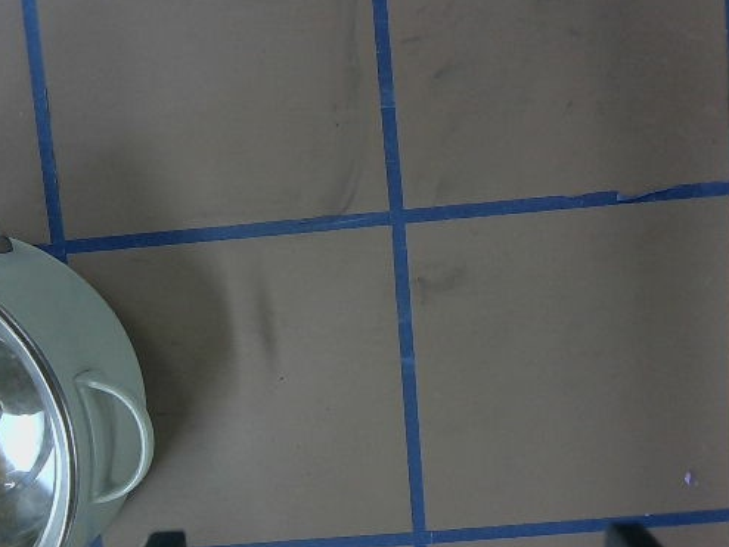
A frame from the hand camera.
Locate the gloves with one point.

I don't see any gloves in this image.

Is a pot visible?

Yes.

